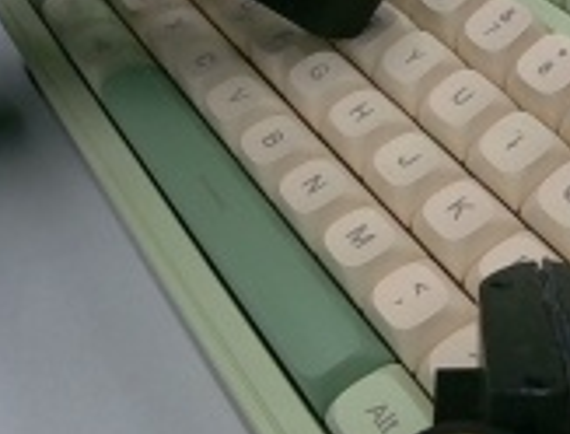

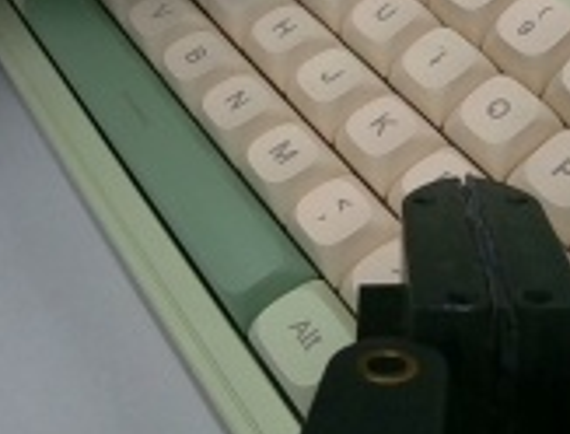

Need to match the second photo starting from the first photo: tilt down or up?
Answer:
Down
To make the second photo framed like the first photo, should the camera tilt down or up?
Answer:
Up
